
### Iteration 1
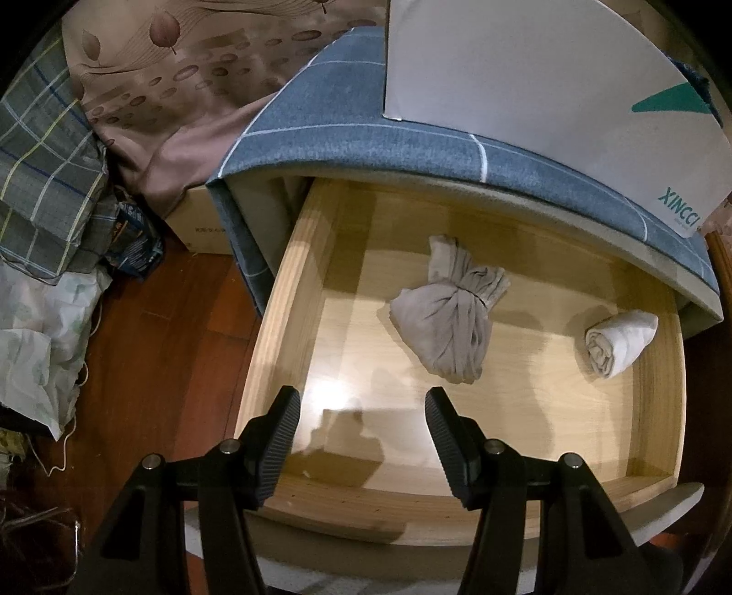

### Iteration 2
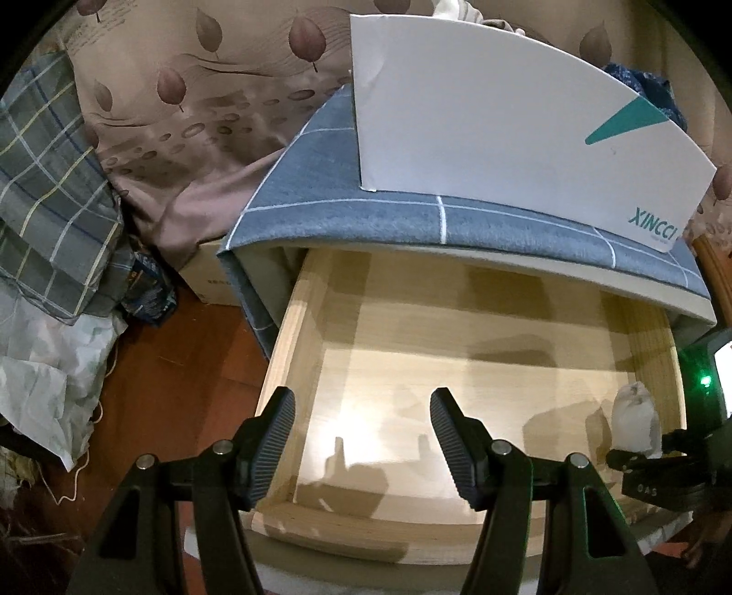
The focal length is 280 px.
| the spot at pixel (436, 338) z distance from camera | 266 millimetres |
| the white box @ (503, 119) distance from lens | 109 millimetres |
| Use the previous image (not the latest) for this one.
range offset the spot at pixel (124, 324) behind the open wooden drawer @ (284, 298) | 399 millimetres |
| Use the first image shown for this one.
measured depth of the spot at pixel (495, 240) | 264 millimetres |
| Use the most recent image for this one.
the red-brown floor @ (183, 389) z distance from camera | 572 millimetres |
